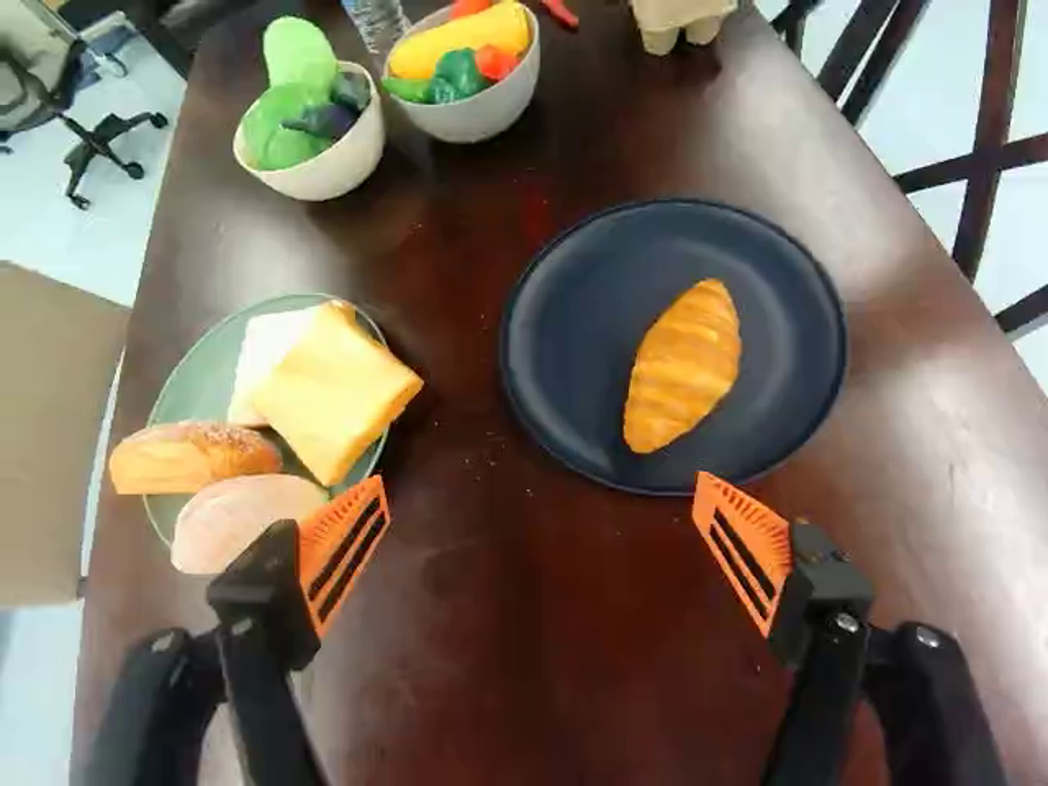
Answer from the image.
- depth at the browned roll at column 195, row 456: 301 mm.
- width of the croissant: 68 mm.
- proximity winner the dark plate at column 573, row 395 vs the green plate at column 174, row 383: The dark plate.
